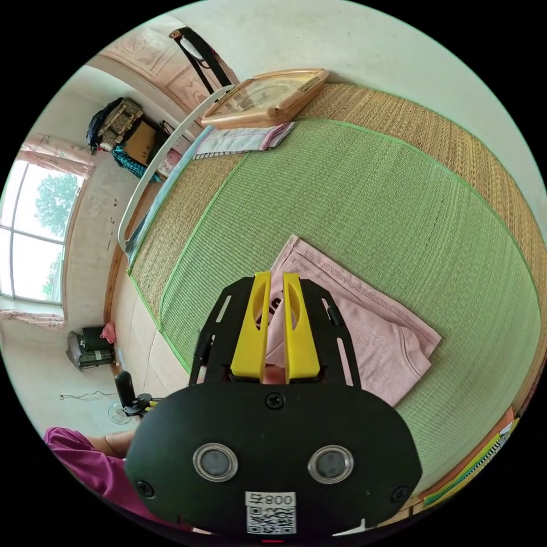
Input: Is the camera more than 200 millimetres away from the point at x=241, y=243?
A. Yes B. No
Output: A
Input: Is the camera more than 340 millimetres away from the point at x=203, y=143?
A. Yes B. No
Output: A
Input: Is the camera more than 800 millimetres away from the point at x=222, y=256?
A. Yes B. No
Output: B
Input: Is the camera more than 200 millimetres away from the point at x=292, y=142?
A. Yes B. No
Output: A
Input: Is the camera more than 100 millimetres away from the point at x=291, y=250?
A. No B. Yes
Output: B
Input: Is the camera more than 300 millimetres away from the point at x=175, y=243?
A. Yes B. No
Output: A
